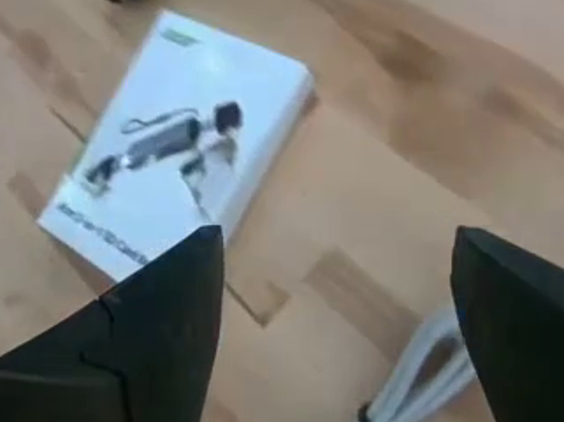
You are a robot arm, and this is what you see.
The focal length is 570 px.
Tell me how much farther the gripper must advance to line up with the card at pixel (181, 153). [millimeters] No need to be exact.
roughly 138 mm

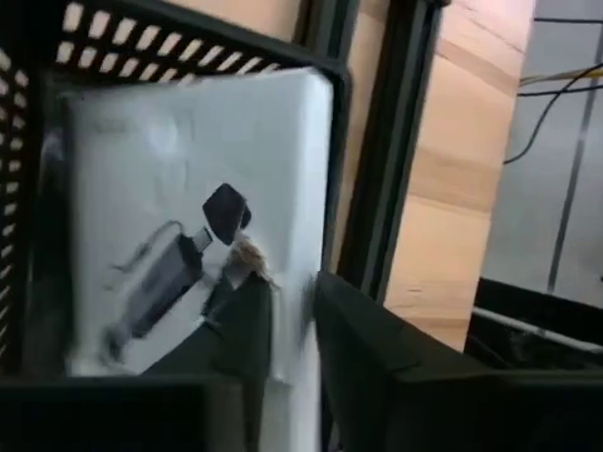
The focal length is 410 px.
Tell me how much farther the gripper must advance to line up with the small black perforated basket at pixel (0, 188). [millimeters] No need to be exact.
roughly 23 mm

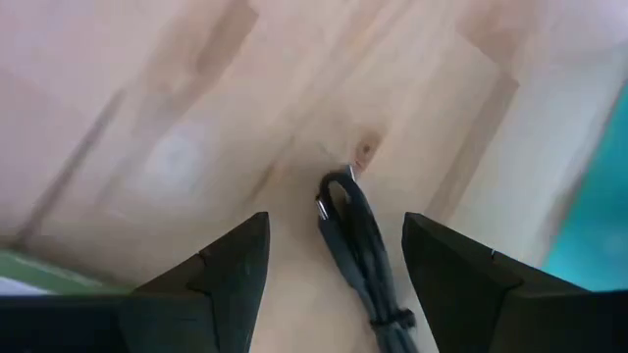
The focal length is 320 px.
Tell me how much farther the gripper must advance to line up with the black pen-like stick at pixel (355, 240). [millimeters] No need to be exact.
roughly 6 mm

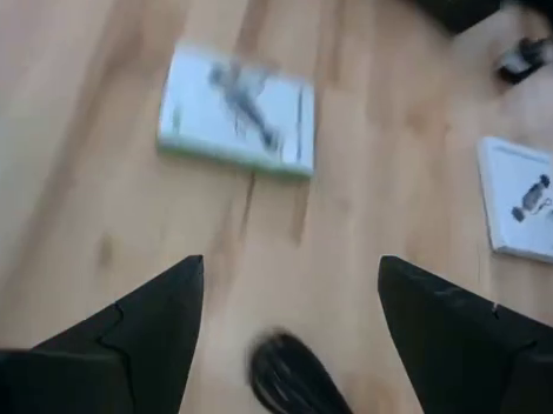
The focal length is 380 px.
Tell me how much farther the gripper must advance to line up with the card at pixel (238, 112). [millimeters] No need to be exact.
roughly 189 mm

